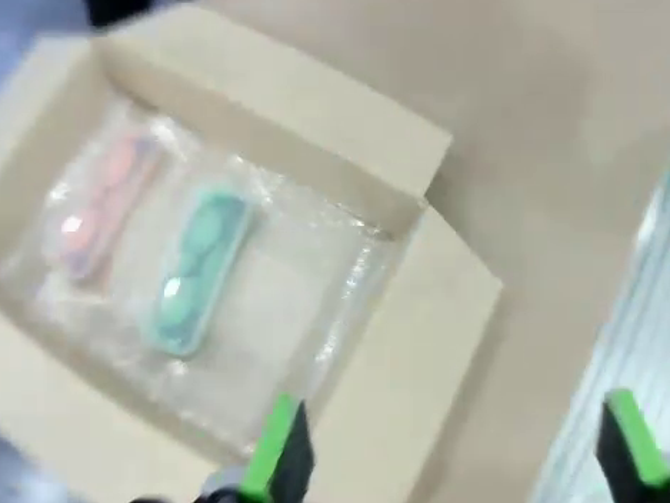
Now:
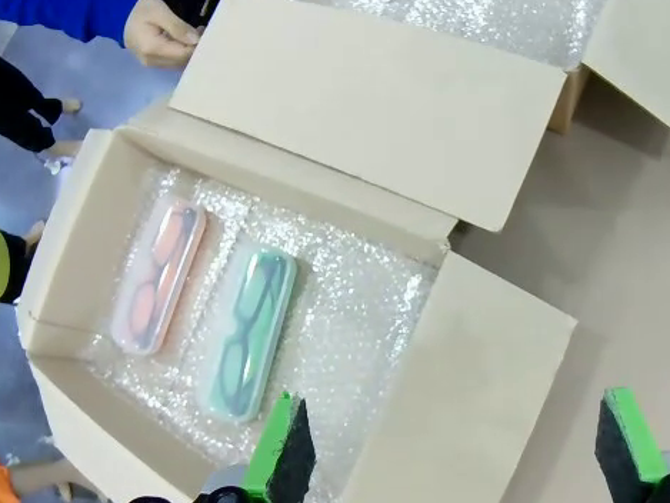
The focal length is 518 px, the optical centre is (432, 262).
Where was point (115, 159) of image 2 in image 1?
[83, 72]
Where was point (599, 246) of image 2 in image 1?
[514, 232]
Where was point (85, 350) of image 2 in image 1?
[0, 269]
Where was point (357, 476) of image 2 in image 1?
[344, 386]
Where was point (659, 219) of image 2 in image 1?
[560, 219]
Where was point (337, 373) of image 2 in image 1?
[285, 312]
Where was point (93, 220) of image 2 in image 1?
[51, 130]
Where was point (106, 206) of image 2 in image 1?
[65, 119]
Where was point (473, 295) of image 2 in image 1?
[441, 244]
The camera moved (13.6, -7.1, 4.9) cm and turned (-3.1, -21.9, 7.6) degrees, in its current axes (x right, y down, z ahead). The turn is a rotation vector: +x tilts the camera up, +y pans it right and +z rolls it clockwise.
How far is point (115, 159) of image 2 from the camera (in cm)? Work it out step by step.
In image 1: (83, 72)
Lens distortion: too large to triangulate
Estimated depth: about 45.5 cm
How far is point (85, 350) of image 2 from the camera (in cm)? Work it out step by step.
In image 1: (0, 269)
Lens distortion: too large to triangulate
Estimated depth: about 49.3 cm
